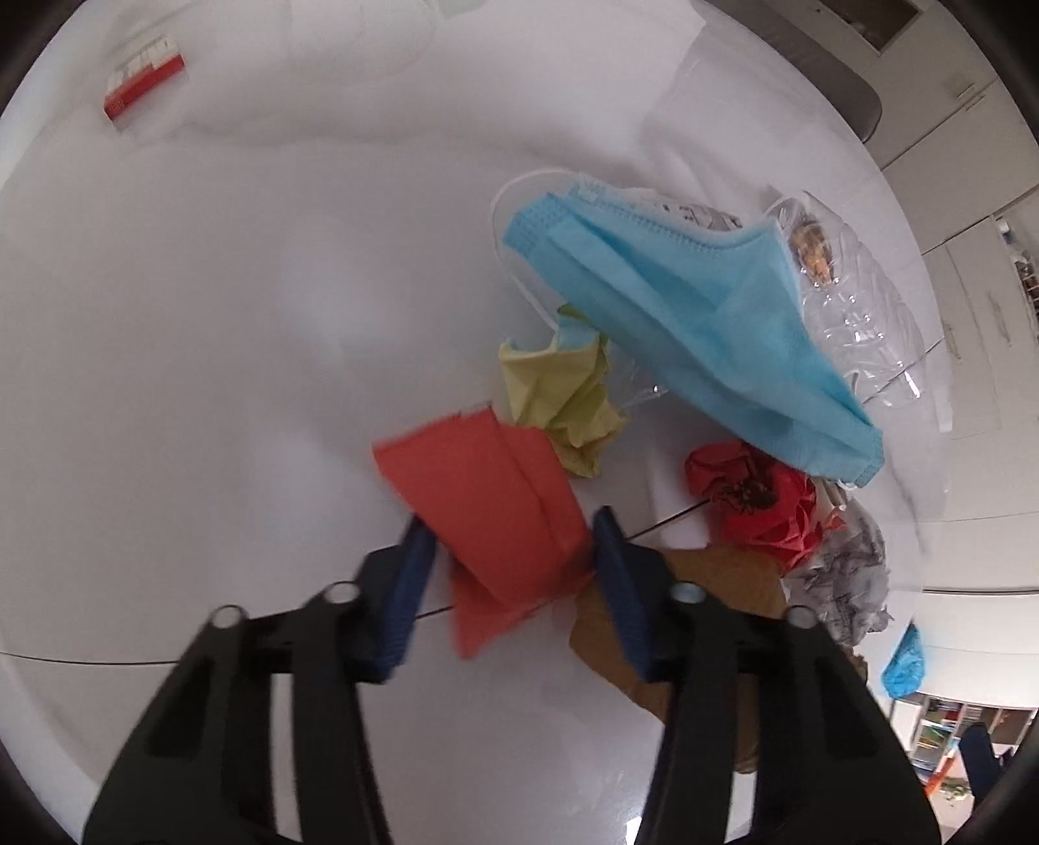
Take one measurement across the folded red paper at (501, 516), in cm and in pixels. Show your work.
Physical size: about 3.9 cm
Edges: (441, 543), (570, 486)
Apparent size = sqrt((570 - 441)^2 + (543 - 486)^2) = 141 px
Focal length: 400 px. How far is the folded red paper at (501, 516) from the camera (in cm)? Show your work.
Distance from the camera = focal length * physical size / apparent size = 400 * 3.9 / 141 = 11.1 cm
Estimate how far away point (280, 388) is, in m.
0.121
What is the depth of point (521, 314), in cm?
14.2
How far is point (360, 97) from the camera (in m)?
0.149
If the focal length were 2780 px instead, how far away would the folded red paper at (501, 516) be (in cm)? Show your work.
Distance from the camera = focal length * physical size / apparent size = 2780 * 3.9 / 141 = 76.9 cm
